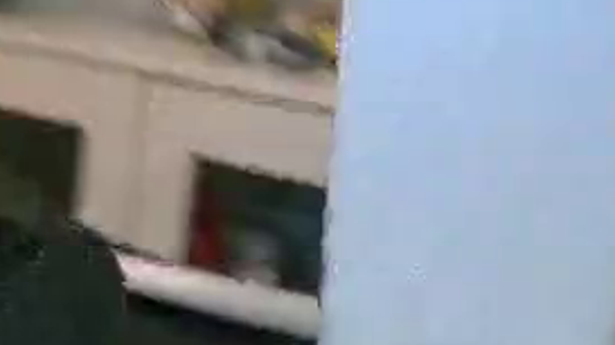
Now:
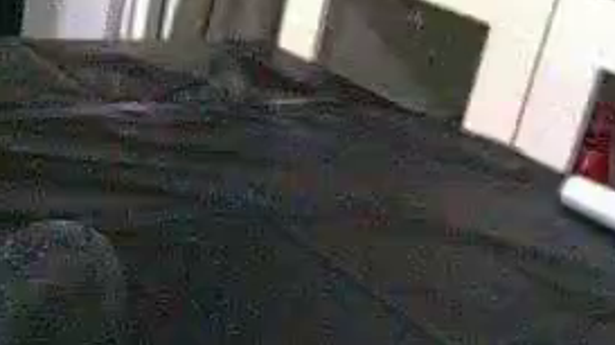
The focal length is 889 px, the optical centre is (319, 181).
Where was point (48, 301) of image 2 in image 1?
on the gripper
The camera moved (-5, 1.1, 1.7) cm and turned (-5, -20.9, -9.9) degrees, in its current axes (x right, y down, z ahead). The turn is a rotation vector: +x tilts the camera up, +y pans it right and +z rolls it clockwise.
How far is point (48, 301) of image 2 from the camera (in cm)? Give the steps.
Match in image 1: it moves with the camera, so can't triangulate
Estimated depth ≈ 8.1 cm
